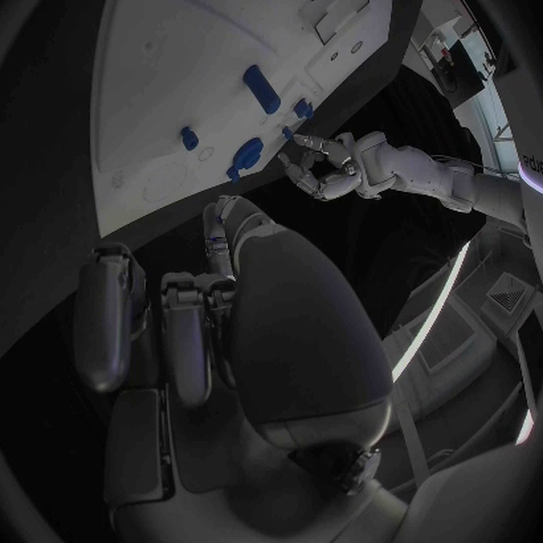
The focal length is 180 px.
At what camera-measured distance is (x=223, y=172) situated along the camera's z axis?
28.7 cm

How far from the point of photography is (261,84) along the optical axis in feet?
0.377

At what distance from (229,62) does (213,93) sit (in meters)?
0.025

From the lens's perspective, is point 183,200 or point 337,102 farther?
point 337,102

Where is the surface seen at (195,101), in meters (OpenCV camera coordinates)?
(-0.058, -0.106, 0.104)

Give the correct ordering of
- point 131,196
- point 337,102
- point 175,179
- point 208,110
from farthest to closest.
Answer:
point 337,102, point 175,179, point 131,196, point 208,110

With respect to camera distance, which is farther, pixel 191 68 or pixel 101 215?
pixel 101 215

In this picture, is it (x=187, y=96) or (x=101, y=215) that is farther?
(x=101, y=215)

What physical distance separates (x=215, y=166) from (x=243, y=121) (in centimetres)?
7.9

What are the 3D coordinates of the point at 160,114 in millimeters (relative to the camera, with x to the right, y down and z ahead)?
(-78, -90, 91)

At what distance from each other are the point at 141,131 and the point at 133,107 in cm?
2.0

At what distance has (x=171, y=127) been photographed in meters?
0.109

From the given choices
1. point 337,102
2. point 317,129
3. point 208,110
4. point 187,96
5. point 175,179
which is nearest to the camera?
point 187,96

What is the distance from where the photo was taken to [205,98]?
0.110 meters

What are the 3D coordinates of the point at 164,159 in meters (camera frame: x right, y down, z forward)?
(-0.111, -0.094, 0.150)

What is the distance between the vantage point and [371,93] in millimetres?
449

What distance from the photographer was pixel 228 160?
263 millimetres

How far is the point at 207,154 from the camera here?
0.203 m

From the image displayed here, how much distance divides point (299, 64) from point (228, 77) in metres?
0.115

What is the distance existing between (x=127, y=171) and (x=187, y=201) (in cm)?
17.1

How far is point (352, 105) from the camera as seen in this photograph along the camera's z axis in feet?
1.495

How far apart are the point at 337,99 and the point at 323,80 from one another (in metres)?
0.178

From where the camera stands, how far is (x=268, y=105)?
12.0 cm
